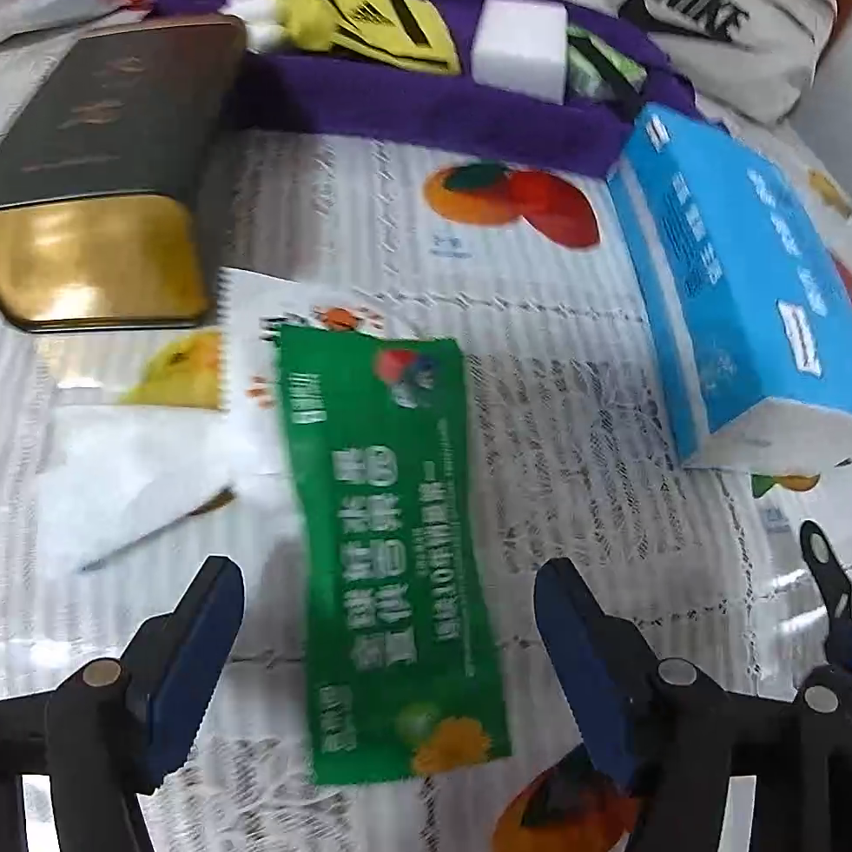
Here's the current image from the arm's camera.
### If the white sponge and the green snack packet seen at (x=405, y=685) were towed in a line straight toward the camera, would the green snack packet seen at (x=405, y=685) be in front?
yes

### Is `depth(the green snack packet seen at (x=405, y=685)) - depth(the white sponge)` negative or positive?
negative

